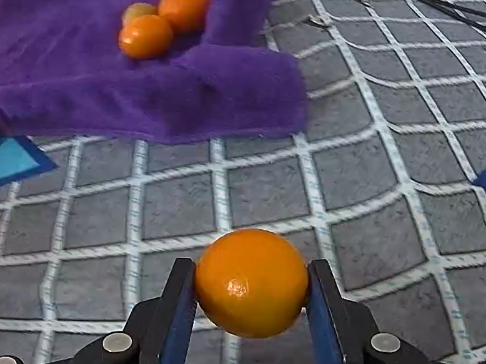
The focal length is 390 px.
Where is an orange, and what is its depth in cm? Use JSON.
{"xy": [252, 281], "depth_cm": 10.0}
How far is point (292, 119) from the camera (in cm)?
19.4
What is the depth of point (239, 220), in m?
0.172
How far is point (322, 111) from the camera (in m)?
0.203
